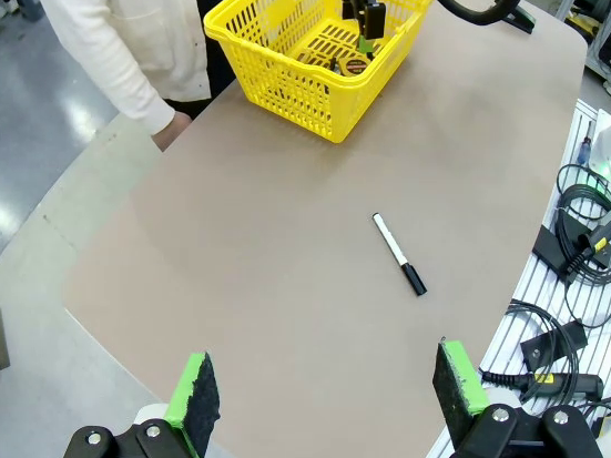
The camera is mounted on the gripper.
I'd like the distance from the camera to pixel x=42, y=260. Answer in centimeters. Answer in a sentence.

That's 150.6 centimetres.

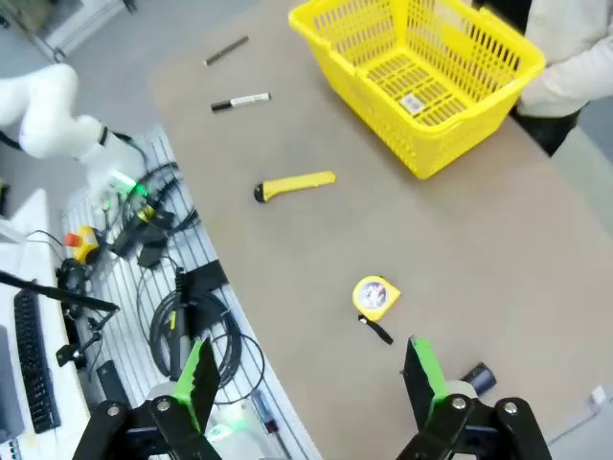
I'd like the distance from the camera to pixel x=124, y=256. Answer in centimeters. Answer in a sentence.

That's 83.4 centimetres.

